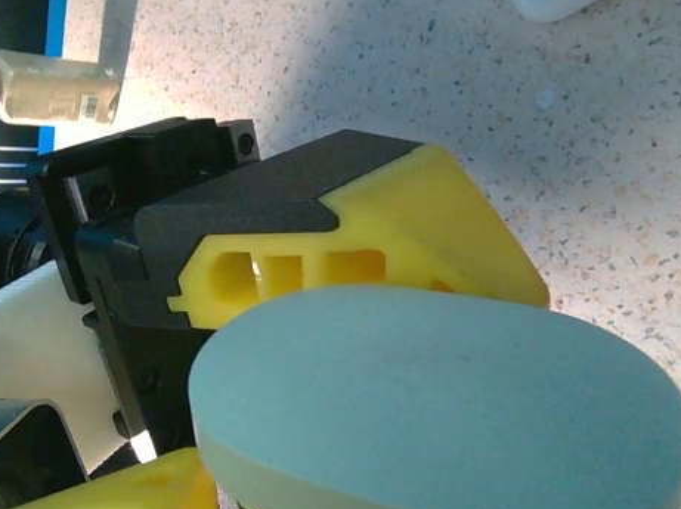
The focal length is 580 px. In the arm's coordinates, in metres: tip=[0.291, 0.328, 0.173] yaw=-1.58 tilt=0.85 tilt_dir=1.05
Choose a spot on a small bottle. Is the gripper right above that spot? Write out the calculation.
Small bottle: at (24, 87)
Where the gripper would land: (634, 329)
Offset right in the picture ≈ -0.376 m
Offset up in the picture ≈ 0.136 m
Picture right, in the arm's axes = (cos(yaw), sin(yaw)) = (cos(-1.58), sin(-1.58)) = (-0.009, -1.000)
Picture up, in the arm's axes = (-sin(yaw), cos(yaw)) = (1.000, -0.009)
Move = offset right × picture right + offset up × picture up = -0.376 × (-0.009, -1.000) + 0.136 × (1.000, -0.009) = (0.139, 0.375) m
Target = tip + move = (0.291, 0.328) + (0.139, 0.375) = (0.430, 0.703) m
Distance to move = √(0.139² + 0.375²) = 0.400 m
Lined up (within 0.02 m)? 0.400 ≥ 0.02, so no
